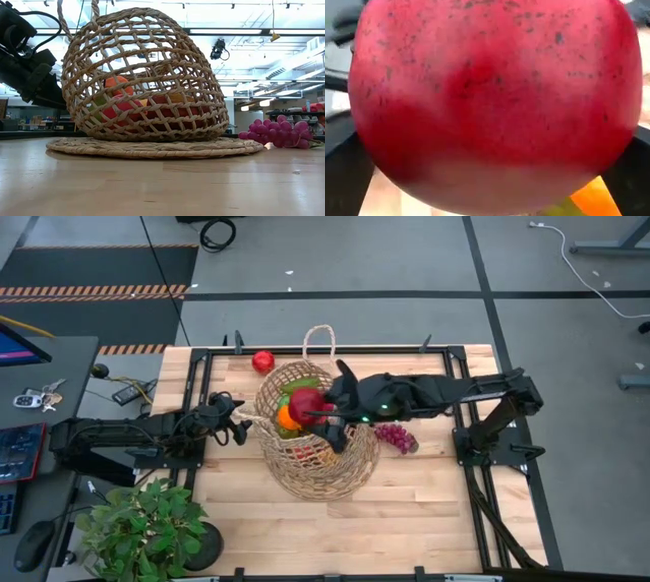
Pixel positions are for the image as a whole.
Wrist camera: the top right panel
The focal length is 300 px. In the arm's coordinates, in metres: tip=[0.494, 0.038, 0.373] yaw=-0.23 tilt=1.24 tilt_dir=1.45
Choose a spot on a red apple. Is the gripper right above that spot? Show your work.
Red apple: at (499, 76)
Where the gripper would land: (487, 119)
Offset right in the image ≈ 0.011 m
Offset up in the image ≈ -0.024 m, ignoring height (the point only appears above the landing spot because of the viewpoint)
Image right, in the arm's axes = (cos(yaw), sin(yaw)) = (cos(-0.23), sin(-0.23)) = (0.974, -0.228)
Image up, in the arm's axes = (-sin(yaw), cos(yaw)) = (0.228, 0.974)
Move = offset right * image right + offset up * image up = 0.011 * (0.974, -0.228) + (-0.024) * (0.228, 0.974) = (0.005, -0.026) m
Goal = tip + move = (0.494, 0.038) + (0.005, -0.026) = (0.499, 0.012) m
Length of the move = sqrt(0.005^2 + (-0.026)^2) = 0.026 m
Lined up (within 0.02 m)? 0.026 >= 0.02, so no
